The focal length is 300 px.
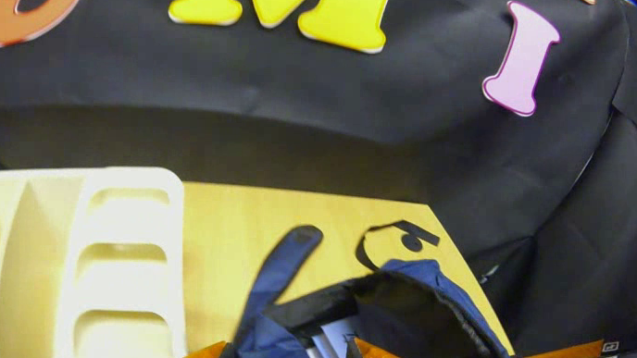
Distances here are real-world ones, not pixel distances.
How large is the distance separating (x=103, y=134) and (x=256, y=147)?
0.29 m

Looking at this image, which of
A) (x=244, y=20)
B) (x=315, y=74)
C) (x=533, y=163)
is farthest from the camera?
(x=533, y=163)

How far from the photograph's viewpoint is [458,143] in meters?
0.57

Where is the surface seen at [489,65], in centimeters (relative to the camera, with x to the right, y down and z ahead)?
(32.3, -26.2, 45.3)

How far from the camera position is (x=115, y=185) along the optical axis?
8.90 inches

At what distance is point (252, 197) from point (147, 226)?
0.34 m

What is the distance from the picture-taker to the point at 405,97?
19.48 inches

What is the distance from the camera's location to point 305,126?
505mm

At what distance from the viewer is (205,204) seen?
497 mm

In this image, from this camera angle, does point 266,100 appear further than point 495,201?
No

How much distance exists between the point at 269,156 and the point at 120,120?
0.28m

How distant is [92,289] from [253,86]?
1.288 feet

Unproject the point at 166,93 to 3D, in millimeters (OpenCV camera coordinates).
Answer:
(-239, -167, 413)

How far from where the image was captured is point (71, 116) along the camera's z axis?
1.216 feet

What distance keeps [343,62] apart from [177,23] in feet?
0.89

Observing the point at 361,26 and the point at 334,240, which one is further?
the point at 334,240

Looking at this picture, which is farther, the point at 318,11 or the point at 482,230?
the point at 482,230

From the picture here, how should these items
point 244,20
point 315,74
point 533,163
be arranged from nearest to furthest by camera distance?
point 244,20
point 315,74
point 533,163

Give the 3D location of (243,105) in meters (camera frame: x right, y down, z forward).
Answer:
(-0.120, -0.140, 0.459)

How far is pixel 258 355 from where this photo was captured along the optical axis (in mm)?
249

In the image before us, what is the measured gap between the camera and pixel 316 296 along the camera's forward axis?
338 millimetres

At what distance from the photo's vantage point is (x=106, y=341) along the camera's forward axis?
139mm

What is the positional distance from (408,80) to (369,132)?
0.13 meters
